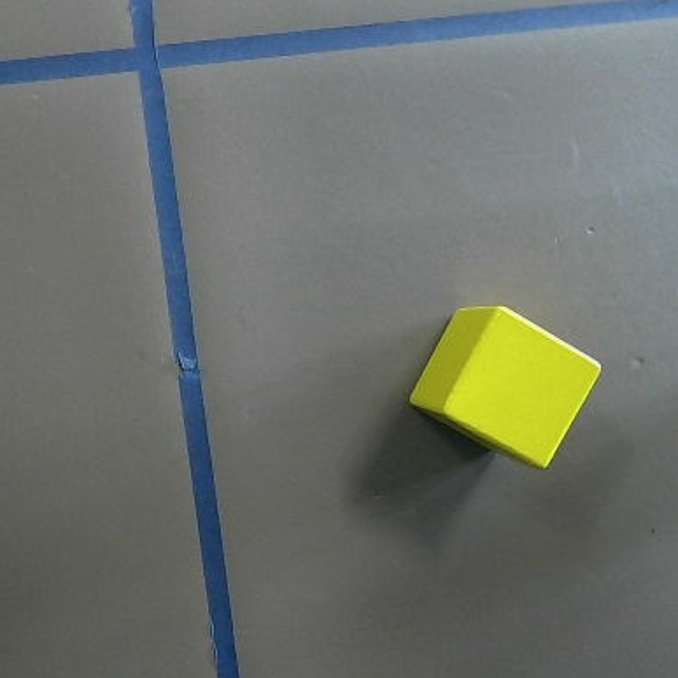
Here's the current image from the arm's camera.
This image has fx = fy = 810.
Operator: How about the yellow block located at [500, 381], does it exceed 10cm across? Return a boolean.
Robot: false
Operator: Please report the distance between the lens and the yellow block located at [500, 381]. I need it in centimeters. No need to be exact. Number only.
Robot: 32
